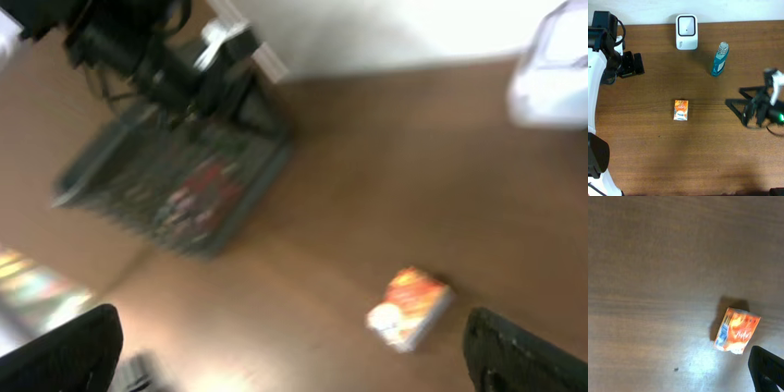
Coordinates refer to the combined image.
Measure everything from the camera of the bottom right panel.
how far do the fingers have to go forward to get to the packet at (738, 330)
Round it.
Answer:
6 inches
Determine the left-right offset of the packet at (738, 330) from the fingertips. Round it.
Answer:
5 inches right
